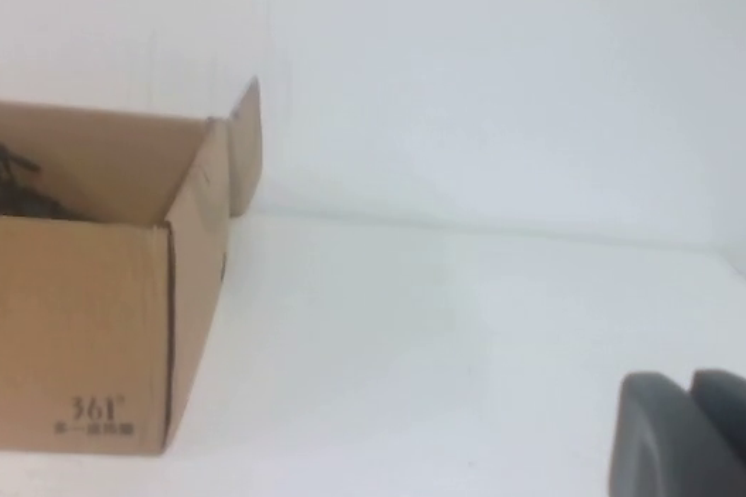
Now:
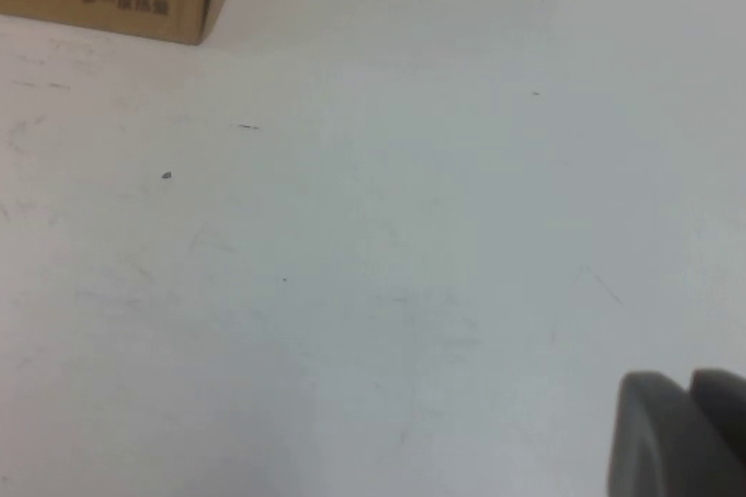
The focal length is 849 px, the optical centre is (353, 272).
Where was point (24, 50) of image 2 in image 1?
[1, 483]
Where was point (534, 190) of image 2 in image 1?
out of view
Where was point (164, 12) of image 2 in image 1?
[129, 432]
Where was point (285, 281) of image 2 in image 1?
out of view
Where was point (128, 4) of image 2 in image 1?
[96, 430]
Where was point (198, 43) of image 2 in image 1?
[161, 453]
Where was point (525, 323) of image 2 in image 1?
out of view
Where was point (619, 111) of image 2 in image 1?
[547, 472]
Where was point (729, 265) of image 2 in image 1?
out of view
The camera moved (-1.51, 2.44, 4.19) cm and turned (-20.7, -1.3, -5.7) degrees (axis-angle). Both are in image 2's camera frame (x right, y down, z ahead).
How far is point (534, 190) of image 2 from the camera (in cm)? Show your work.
Match in image 1: out of view, so can't triangulate
Estimated depth ≈ 30.9 cm
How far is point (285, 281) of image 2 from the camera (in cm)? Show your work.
Match in image 1: out of view, so can't triangulate
Estimated depth ≈ 24.9 cm
